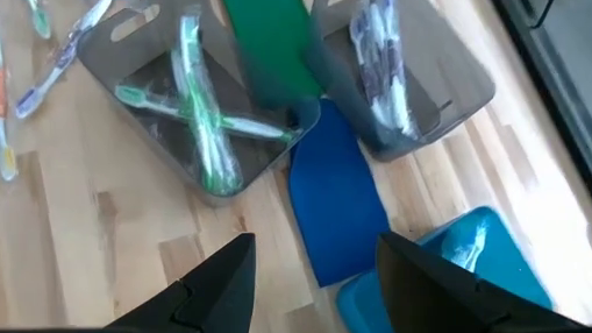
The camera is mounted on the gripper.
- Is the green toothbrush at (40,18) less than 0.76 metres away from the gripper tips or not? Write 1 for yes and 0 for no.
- 1
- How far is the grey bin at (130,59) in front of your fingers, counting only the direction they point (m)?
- About 0.310 metres.
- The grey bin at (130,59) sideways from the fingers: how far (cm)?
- About 17.1 centimetres to the left.
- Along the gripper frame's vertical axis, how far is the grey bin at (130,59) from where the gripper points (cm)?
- Go 3.5 centimetres up.
